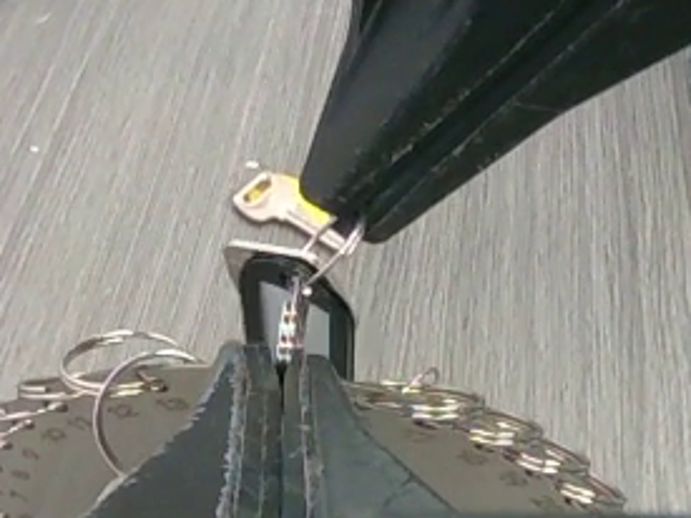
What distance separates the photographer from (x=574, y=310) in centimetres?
37.5

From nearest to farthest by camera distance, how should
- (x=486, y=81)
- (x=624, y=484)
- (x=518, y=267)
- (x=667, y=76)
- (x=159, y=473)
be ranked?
(x=159, y=473)
(x=486, y=81)
(x=624, y=484)
(x=518, y=267)
(x=667, y=76)

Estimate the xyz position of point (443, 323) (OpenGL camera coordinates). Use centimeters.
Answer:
(3.6, -2.4, -37.1)

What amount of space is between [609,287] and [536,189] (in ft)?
0.185

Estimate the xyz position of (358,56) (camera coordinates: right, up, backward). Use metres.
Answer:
(0.002, 0.032, -0.155)

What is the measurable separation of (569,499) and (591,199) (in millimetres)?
261

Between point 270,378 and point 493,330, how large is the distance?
25.1cm

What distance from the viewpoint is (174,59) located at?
0.472 m

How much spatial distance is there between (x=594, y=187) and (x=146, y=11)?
0.239 m

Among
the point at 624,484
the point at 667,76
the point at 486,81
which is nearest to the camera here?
the point at 486,81

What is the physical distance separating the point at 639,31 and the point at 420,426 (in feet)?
0.239

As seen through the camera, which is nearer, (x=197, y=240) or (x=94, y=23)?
(x=197, y=240)

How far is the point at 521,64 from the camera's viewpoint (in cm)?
13.1

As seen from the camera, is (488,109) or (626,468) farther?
(626,468)

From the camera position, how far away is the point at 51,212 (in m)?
0.407

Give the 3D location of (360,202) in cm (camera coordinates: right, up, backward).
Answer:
(0.2, 0.9, -15.2)

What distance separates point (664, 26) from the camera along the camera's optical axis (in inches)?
4.89

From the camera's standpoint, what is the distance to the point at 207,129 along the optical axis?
0.439m

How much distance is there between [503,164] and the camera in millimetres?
425

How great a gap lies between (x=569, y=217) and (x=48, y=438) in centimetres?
27.3

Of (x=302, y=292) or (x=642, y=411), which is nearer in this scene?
(x=302, y=292)

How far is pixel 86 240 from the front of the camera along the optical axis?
398mm

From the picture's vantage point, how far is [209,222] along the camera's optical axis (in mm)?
404
